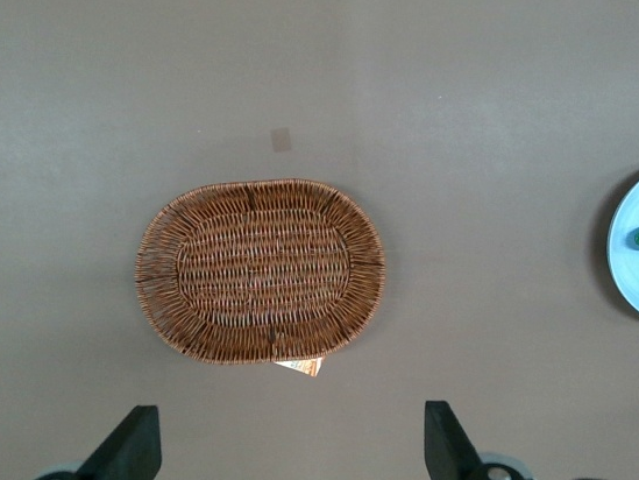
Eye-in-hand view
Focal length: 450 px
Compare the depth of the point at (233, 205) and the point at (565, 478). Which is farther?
the point at (565, 478)

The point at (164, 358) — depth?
59.0 cm

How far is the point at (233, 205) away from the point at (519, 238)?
37.0 cm

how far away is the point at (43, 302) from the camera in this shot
57.6 cm

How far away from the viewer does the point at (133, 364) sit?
59.0 cm

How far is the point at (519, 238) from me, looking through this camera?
58.5 cm

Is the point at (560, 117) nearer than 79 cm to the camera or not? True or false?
true

